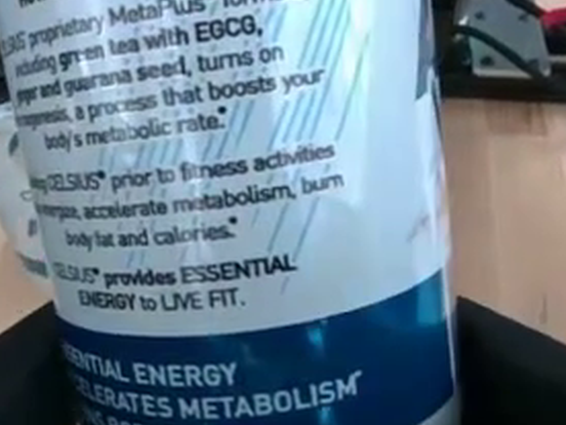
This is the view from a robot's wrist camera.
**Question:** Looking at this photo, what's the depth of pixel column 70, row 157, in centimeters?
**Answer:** 7.3 cm

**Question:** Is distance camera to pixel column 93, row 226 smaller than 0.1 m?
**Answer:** Yes

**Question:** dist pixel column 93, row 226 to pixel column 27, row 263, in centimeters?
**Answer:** 30.0 cm

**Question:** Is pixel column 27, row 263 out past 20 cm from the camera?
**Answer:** Yes

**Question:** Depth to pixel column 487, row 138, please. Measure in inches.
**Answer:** 18.2 in

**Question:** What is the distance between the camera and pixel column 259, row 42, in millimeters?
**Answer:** 68 mm

